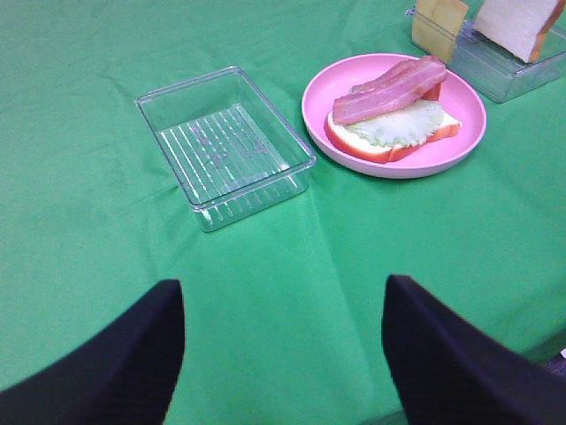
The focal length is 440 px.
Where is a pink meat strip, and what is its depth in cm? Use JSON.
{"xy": [393, 92], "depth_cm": 50.1}
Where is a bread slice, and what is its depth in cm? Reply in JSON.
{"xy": [517, 24], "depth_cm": 60.3}
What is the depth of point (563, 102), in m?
0.56
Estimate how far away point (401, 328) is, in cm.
10.6
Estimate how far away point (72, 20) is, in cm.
72.1
